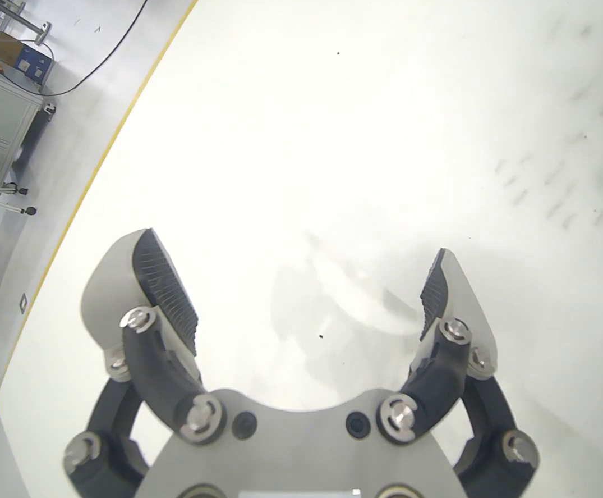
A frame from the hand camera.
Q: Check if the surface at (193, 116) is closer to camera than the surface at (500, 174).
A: No
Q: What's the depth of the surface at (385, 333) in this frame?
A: About 0.162 m
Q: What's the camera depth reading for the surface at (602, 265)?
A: About 0.121 m
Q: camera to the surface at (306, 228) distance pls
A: About 0.193 m
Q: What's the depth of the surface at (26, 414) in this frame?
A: About 0.326 m
